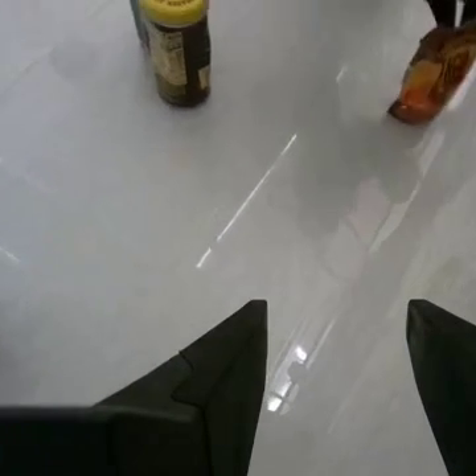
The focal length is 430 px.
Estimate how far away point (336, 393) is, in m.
0.327
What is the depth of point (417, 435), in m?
0.326
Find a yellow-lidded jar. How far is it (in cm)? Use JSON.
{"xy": [173, 66], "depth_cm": 34.2}
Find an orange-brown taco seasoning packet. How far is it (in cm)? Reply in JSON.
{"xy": [450, 45], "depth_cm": 34.2}
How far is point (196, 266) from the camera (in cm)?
34.3
